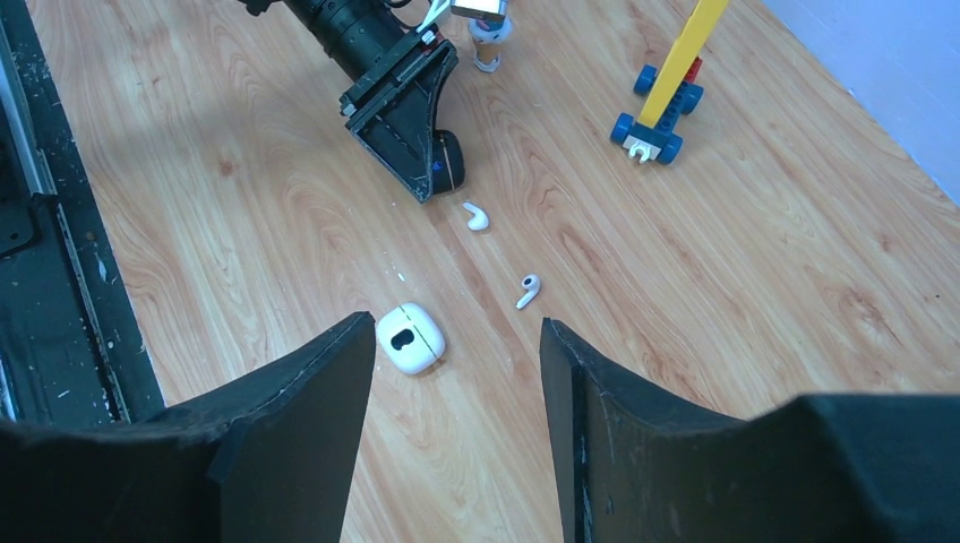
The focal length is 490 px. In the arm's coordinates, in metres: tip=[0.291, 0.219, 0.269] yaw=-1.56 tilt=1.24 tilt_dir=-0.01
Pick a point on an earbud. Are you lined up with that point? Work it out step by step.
Earbud: pixel (531, 282)
Where the gripper would land if lowered straight down: (453, 404)
Error right in the picture ~ 0.064 m
Error up in the picture ~ 0.098 m
Picture right, in the arm's axes = (cos(yaw), sin(yaw)) = (cos(-1.56), sin(-1.56)) = (0.011, -1.000)
Picture up, in the arm's axes = (-sin(yaw), cos(yaw)) = (1.000, 0.011)
Move = error right * picture right + error up * picture up = 0.064 * (0.011, -1.000) + 0.098 * (1.000, 0.011) = (0.099, -0.063) m
New position = tip + move = (0.291, 0.219) + (0.099, -0.063) = (0.390, 0.156) m
Distance to move = sqrt(0.099**2 + (-0.063)**2) = 0.117 m
Lined up (within 0.02 m)? 0.117 >= 0.02, so no
